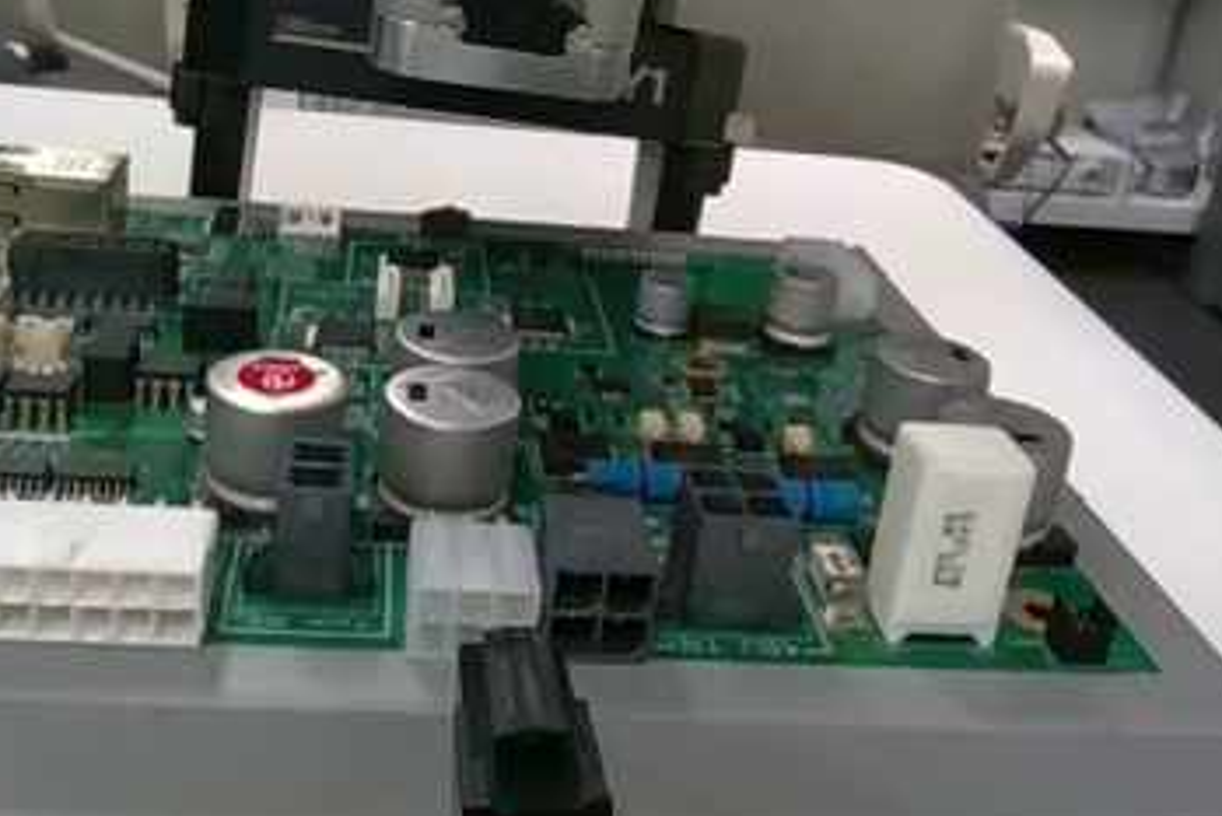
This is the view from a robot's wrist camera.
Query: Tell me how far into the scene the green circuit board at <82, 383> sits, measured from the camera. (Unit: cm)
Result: approximately 20.7 centimeters
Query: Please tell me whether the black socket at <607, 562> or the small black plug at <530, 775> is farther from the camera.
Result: the black socket
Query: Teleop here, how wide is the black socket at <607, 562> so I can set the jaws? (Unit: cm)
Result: approximately 1.3 centimeters
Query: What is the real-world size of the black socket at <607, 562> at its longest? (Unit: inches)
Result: approximately 0.8 inches
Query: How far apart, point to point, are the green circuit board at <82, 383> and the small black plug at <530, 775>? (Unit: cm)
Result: approximately 11.7 centimeters
